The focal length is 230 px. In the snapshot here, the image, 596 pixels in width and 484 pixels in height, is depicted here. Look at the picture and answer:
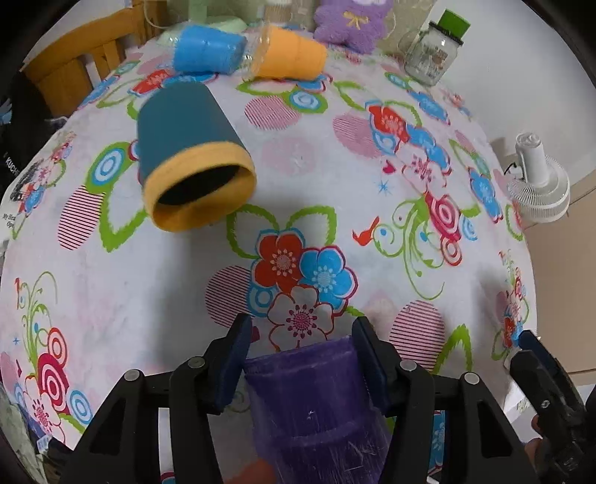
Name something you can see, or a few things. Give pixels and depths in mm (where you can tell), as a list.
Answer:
- wooden chair (75, 63)
- blue cup (209, 48)
- orange cup (291, 54)
- purple cup (317, 406): 76 mm

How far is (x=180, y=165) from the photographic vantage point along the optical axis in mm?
89

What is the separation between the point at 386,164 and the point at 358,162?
0.030 m

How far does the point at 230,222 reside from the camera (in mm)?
145

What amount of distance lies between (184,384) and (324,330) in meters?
0.093

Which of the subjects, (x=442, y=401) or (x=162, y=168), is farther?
(x=162, y=168)

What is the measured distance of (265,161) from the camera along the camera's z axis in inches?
6.43

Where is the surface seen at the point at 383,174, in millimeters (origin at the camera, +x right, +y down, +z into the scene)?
(74, -77, 184)

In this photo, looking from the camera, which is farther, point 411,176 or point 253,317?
point 411,176

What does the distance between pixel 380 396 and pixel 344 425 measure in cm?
1.9

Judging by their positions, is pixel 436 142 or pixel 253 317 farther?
pixel 436 142

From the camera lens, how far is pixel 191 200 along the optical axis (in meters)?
0.139

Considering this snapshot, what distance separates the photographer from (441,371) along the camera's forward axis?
144mm

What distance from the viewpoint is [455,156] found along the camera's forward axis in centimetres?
23.0

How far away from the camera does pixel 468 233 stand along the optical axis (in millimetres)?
191

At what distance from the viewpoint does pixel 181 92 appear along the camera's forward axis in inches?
4.29

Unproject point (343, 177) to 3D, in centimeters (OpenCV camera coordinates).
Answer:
(3.5, -6.7, 17.4)

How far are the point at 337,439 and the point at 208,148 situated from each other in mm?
138
